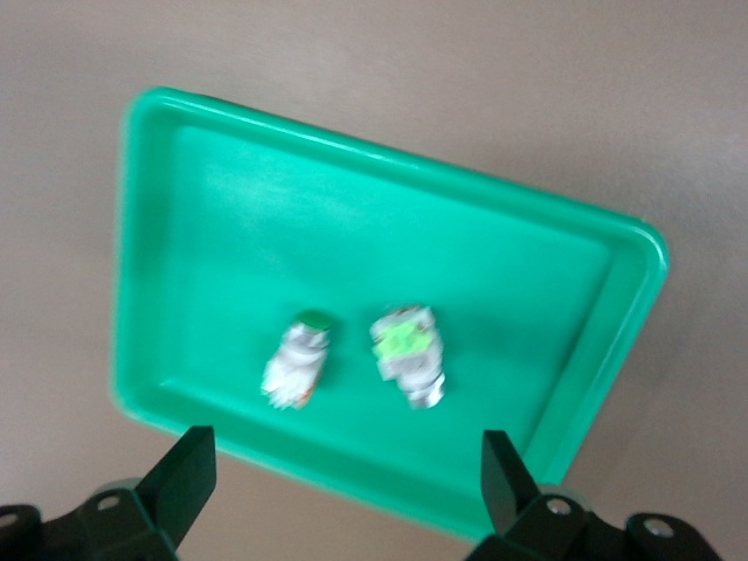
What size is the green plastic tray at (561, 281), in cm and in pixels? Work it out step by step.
Physical size ≈ 33.7 cm
Opposite edges: (116, 254), (606, 394)
Apparent size = √((606 - 116)² + (394 - 254)²) = 510 px
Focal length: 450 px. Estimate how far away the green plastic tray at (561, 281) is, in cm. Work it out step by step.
Depth = focal length · physical size / apparent size = 450 · 33.7 / 510 = 29.7 cm
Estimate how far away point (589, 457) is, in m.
0.327
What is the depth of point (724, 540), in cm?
33.0
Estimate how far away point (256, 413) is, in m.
0.367
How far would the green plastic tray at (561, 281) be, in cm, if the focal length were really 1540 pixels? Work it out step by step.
Depth = focal length · physical size / apparent size = 1540 · 33.7 / 510 = 101.8 cm
